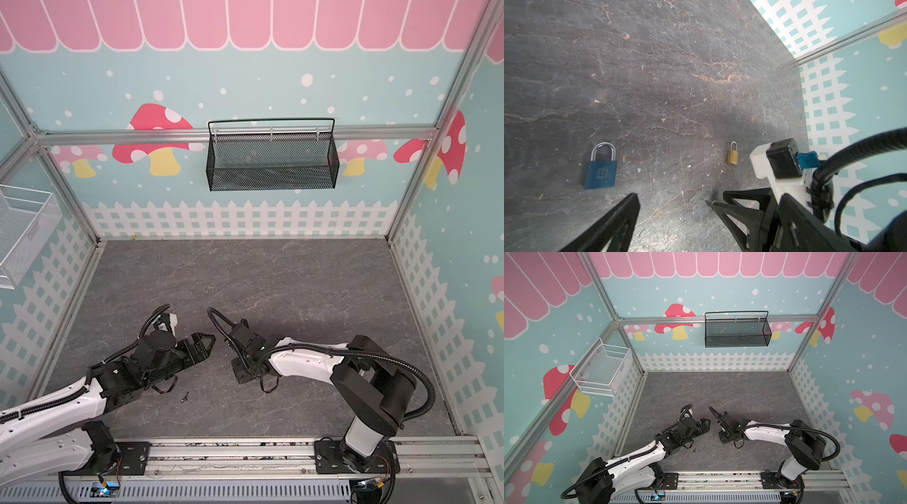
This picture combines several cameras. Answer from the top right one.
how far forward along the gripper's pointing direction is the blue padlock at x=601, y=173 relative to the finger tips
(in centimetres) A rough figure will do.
Looks like 4 cm.
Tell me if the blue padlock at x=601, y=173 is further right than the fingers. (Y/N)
N
